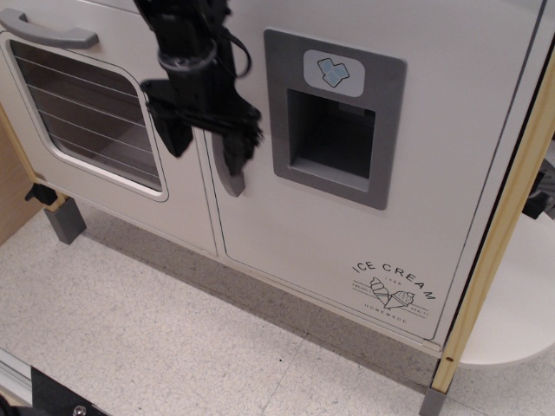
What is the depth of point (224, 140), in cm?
39.5
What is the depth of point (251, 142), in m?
0.399
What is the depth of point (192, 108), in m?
0.386
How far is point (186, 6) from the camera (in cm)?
32.8
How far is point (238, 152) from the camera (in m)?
0.399
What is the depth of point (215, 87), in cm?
38.2
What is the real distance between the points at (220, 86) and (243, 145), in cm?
4.6
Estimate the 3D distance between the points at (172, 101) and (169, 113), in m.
0.021
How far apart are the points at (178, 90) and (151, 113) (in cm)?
4.4
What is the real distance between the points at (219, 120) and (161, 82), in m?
0.054
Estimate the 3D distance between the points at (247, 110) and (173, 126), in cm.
7.4
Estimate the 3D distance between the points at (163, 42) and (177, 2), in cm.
2.6
